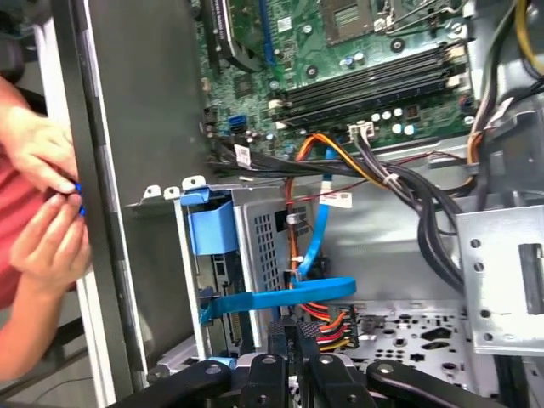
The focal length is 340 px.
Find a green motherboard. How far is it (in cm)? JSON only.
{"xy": [380, 64], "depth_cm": 28.0}
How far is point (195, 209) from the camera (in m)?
0.209
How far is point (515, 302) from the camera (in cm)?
13.6
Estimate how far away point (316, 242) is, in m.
0.268
